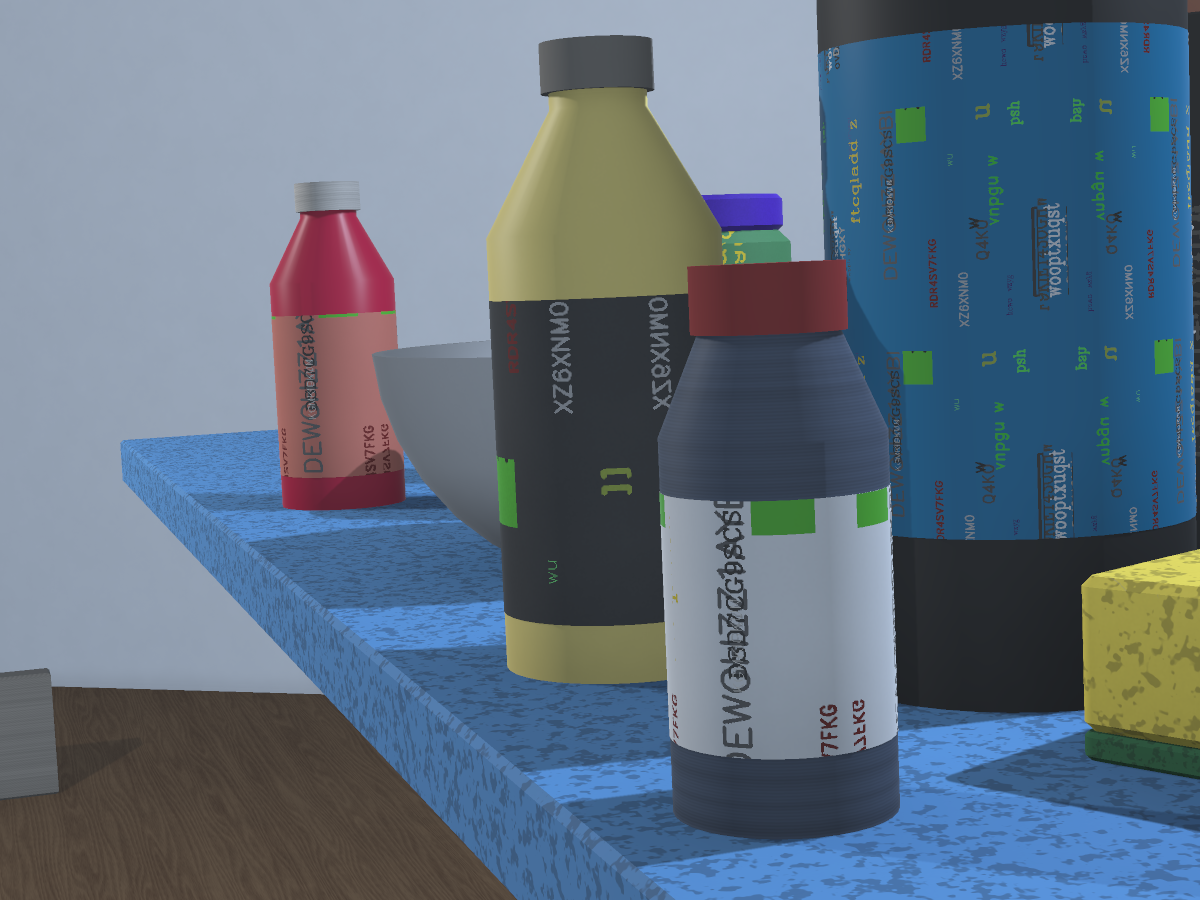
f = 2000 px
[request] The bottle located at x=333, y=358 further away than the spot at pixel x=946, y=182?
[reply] yes
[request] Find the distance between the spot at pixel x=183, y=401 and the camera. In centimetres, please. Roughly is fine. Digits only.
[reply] 405
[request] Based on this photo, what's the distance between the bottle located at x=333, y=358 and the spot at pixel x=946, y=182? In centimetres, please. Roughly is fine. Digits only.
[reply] 50
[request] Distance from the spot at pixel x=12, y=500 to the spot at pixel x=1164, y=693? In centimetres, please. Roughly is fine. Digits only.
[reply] 403
